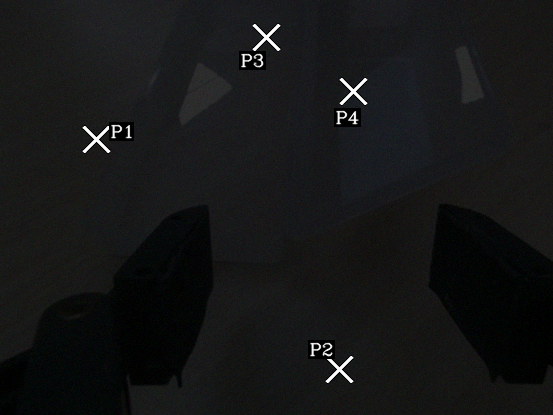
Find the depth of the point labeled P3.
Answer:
roughly 23.4 centimeters
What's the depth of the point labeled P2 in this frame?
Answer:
roughly 12.2 centimeters
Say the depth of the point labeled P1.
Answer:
roughly 18.8 centimeters
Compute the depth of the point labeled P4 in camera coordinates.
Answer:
roughly 20.0 centimeters
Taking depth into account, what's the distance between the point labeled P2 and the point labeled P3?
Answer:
roughly 19.7 centimeters
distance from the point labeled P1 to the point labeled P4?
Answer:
roughly 13.4 centimeters
